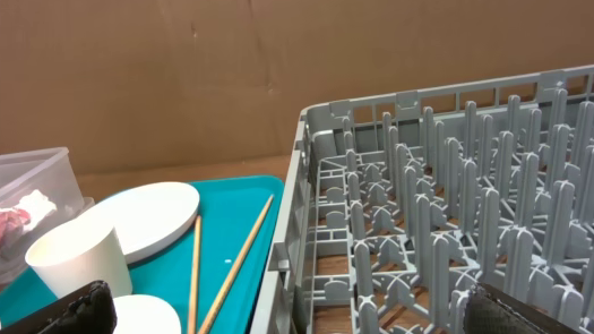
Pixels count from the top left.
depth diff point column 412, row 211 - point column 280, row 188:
-17.7 cm.
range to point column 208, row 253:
42.1 cm.
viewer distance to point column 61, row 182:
53.0 cm.
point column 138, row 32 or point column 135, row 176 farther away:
Point column 135, row 176.
